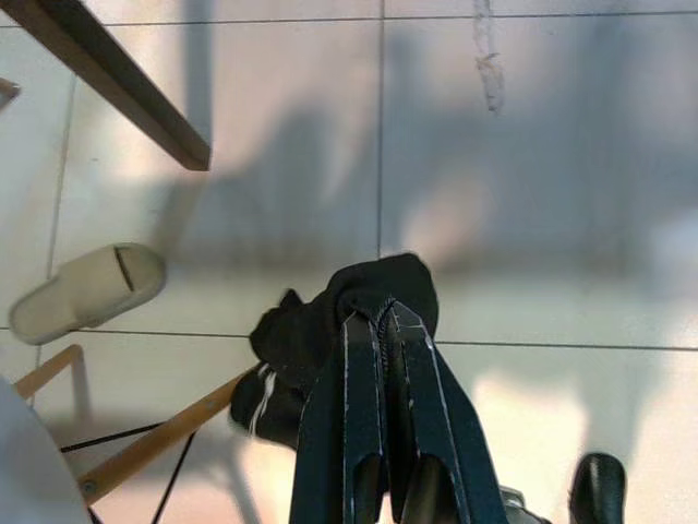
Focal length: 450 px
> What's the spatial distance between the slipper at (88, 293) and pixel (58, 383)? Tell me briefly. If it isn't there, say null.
Taking depth into account, the slipper at (88, 293) and pixel (58, 383) are 164 millimeters apart.
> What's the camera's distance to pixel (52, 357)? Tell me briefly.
The camera sees pixel (52, 357) at a depth of 657 millimeters.
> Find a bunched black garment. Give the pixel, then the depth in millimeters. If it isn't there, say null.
(354, 293), 113 millimeters
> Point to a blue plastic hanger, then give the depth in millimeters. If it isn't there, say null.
null
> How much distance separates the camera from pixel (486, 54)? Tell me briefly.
Relative to the camera, pixel (486, 54) sits at a depth of 772 millimeters.
